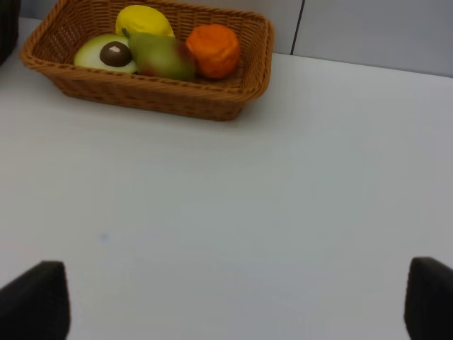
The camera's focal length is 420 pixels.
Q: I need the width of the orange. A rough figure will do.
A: 0.06 m
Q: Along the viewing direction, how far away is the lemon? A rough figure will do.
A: 0.56 m
